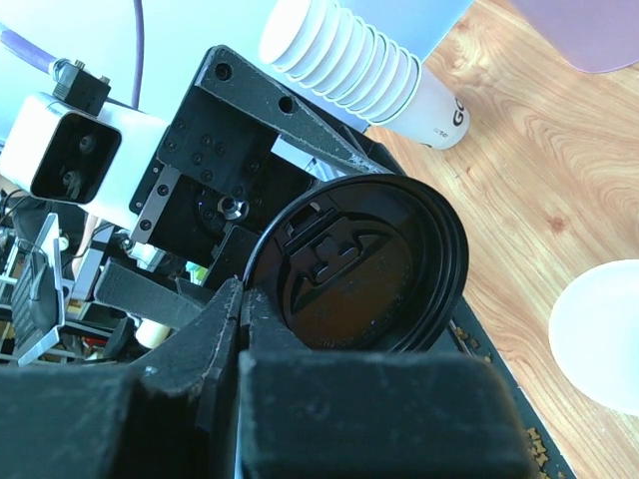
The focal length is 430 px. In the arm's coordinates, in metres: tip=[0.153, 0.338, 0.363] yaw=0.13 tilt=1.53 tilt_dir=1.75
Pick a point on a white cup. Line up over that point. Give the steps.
White cup: at (619, 314)
Spot straight below the gripper: (322, 314)
Gap right in the picture ~ 0.031 m
Gap up in the picture ~ 0.054 m
Picture right, in the arm's axes = (cos(yaw), sin(yaw)) = (cos(0.13), sin(0.13)) = (0.992, 0.130)
Picture up, in the arm's axes = (-sin(yaw), cos(yaw)) = (-0.130, 0.992)
Move = gap right * picture right + gap up * picture up = 0.031 * (0.992, 0.130) + 0.054 * (-0.130, 0.992) = (0.024, 0.058) m
Goal = tip + move = (0.153, 0.338) + (0.024, 0.058) = (0.177, 0.396) m
Distance to move = sqrt(0.024**2 + 0.058**2) = 0.063 m
Already lined up (within 0.02 m)? 0.063 >= 0.02, so no
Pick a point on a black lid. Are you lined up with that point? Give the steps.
Black lid: at (357, 263)
Spot straight below the gripper: (322, 314)
Gap right in the picture ~ 0.018 m
Gap up in the picture ~ 0.016 m
Picture right, in the arm's axes = (cos(yaw), sin(yaw)) = (cos(0.13), sin(0.13)) = (0.992, 0.130)
Picture up, in the arm's axes = (-sin(yaw), cos(yaw)) = (-0.130, 0.992)
Move = gap right * picture right + gap up * picture up = 0.018 * (0.992, 0.130) + 0.016 * (-0.130, 0.992) = (0.016, 0.018) m
Goal = tip + move = (0.153, 0.338) + (0.016, 0.018) = (0.169, 0.356) m
Distance to move = sqrt(0.016**2 + 0.018**2) = 0.024 m
Lined up (within 0.02 m)? 0.024 >= 0.02, so no
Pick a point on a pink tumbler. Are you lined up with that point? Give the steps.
Pink tumbler: at (605, 34)
Spot straight below the gripper: (322, 314)
Gap right in the picture ~ 0.120 m
Gap up in the picture ~ 0.286 m
Picture right, in the arm's axes = (cos(yaw), sin(yaw)) = (cos(0.13), sin(0.13)) = (0.992, 0.130)
Picture up, in the arm's axes = (-sin(yaw), cos(yaw)) = (-0.130, 0.992)
Move = gap right * picture right + gap up * picture up = 0.120 * (0.992, 0.130) + 0.286 * (-0.130, 0.992) = (0.082, 0.299) m
Goal = tip + move = (0.153, 0.338) + (0.082, 0.299) = (0.235, 0.637) m
Distance to move = sqrt(0.082**2 + 0.299**2) = 0.310 m
Lined up (within 0.02 m)? 0.310 >= 0.02, so no
